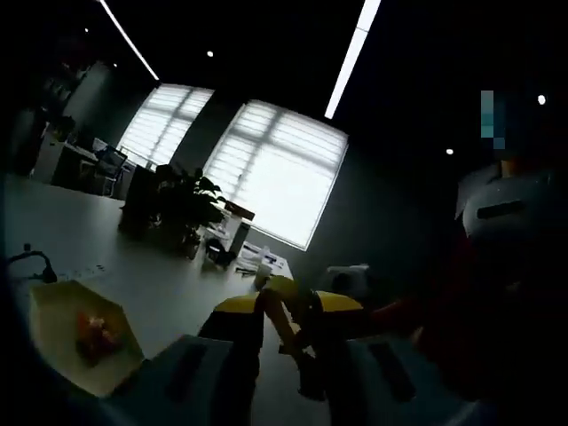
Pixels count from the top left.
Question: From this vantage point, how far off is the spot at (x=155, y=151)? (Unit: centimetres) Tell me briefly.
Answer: In camera coordinates, the spot at (x=155, y=151) has a depth of 236.3 cm.

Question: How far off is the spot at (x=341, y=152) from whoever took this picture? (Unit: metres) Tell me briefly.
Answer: The camera is separated from the spot at (x=341, y=152) by 2.520 m.

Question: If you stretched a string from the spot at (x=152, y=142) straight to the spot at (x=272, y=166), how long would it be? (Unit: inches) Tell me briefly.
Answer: The Euclidean distance from the spot at (x=152, y=142) to the spot at (x=272, y=166) measures 85.4 in.

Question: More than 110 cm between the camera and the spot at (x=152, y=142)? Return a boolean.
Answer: true

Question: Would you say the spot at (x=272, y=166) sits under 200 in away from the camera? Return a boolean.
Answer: true

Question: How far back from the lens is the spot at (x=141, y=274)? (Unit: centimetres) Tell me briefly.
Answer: From where the picture was taken, the spot at (x=141, y=274) is about 36.0 cm away.

